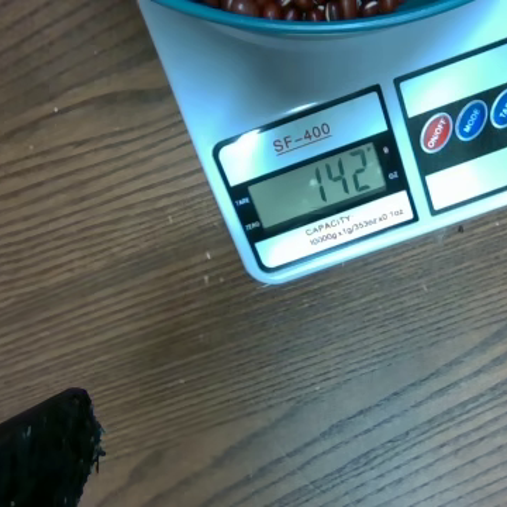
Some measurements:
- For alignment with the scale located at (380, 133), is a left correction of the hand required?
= nope
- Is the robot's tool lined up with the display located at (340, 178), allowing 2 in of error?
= yep
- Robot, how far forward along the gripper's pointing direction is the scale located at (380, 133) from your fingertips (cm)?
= 10.9
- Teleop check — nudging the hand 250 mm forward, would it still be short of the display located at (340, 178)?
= nope
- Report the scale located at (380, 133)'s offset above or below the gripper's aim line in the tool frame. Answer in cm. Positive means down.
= -3.6
